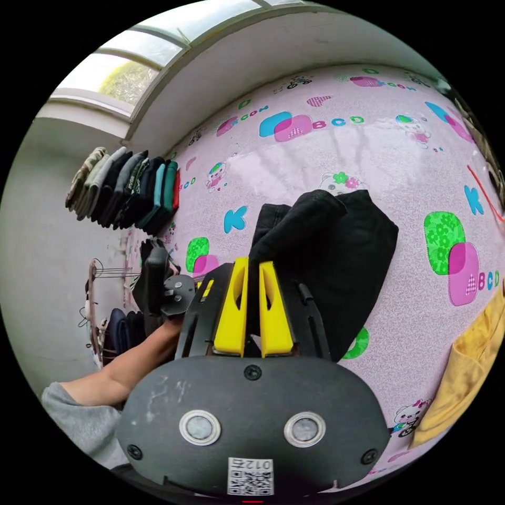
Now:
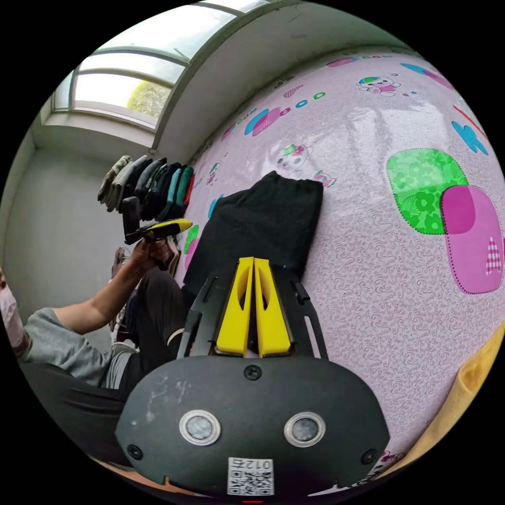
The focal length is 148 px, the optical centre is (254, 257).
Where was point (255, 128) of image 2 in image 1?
[276, 132]
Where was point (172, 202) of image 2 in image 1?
[160, 205]
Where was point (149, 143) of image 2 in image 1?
[122, 133]
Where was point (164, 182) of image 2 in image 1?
[148, 181]
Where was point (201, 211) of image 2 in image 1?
[208, 220]
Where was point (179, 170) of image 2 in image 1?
[163, 165]
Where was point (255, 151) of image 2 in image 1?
[288, 163]
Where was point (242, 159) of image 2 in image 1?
[268, 168]
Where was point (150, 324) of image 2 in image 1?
hidden
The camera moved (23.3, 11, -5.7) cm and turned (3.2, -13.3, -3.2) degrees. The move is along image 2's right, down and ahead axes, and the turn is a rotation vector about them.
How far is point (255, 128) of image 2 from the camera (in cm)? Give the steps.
Same point in image 1: (276, 132)
Lens distortion: too large to triangulate
Depth by eye ≈ 54.9 cm
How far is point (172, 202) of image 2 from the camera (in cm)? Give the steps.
Same point in image 1: (160, 205)
Lens distortion: too large to triangulate
Depth by eye ≈ 92.6 cm
